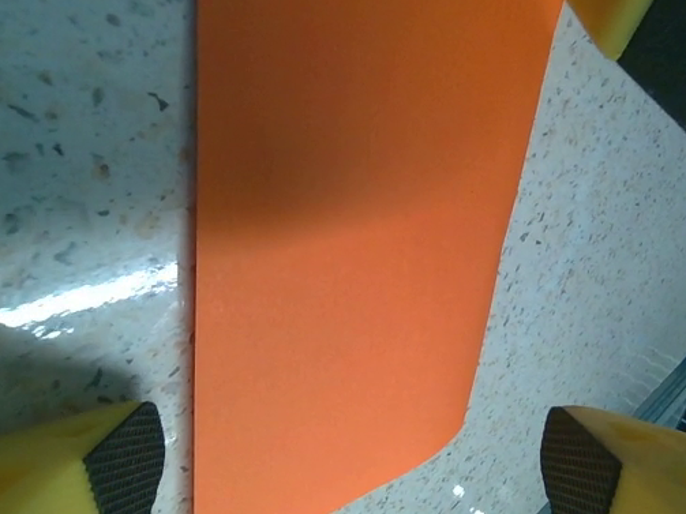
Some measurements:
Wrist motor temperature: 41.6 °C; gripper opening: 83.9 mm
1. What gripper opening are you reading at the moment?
My gripper opening reads 83.9 mm.
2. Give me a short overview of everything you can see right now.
A large, flat-looking orange object fills the middle of the view, with its upper part in shadow. It is on a pale speckled surface that has a bright reflection on the left. Yellow and black gripper parts show at the lower left and lower right, and another yellow and dark piece is at the top right.
3. Depth of point (161,127) from the viewer?
About 7.7 centimeters from the camera.
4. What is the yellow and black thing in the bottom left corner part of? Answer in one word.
Gripper
5. From this vantage point, how far off is point (51,3)?
About 6.1 centimeters from the camera.
6. Which is further off, the speckled table at (30,154) or point (297,356)?
Point (297,356), it's more distant.
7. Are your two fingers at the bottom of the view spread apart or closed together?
Spread apart
